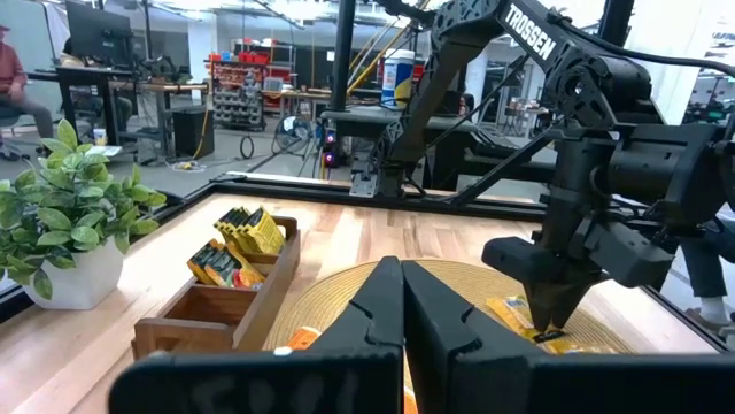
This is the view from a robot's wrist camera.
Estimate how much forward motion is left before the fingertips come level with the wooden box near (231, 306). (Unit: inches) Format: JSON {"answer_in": 8.9}
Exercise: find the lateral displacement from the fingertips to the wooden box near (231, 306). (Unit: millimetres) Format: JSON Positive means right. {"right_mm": -153}
